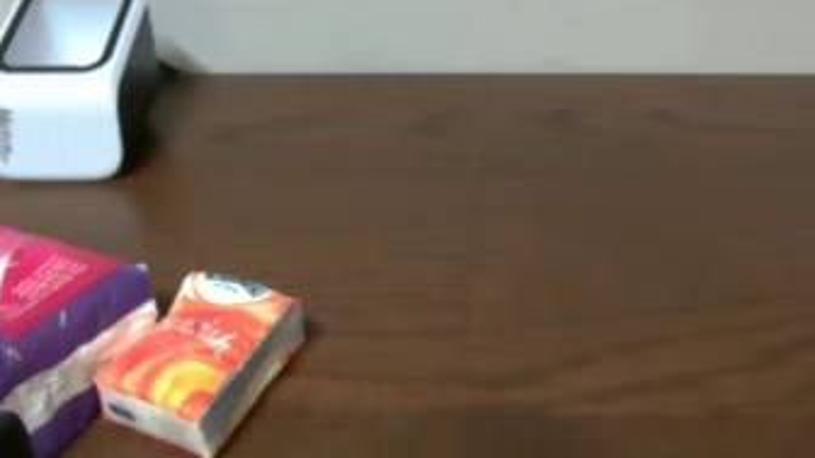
the box at [187, 376] breadth: 49 mm.
the box at [187, 376] len: 70 mm.
